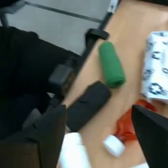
The white cylinder near (74, 150) sideways from the fingers: how far? Answer in meters. Answer: Left by 0.024 m
Tell me how to nudge the arm so it's aiming right at the red tube near (126, 127). Answer in meters. Answer: Right by 0.056 m; down by 0.092 m
What advance is still needed to bring the fingertips level with the red tube near (126, 127)? Answer in meters. Answer: 0.105 m
Tool tip moves 0.03 m along its heading. Still short of the white cylinder near (74, 150) afterwards? Return a boolean. Answer: True
Tell me the up/down offset of the white cylinder near (74, 150) relative to the end effector's line of sight in the wrist image. Answer in meters. Answer: Down by 0.104 m
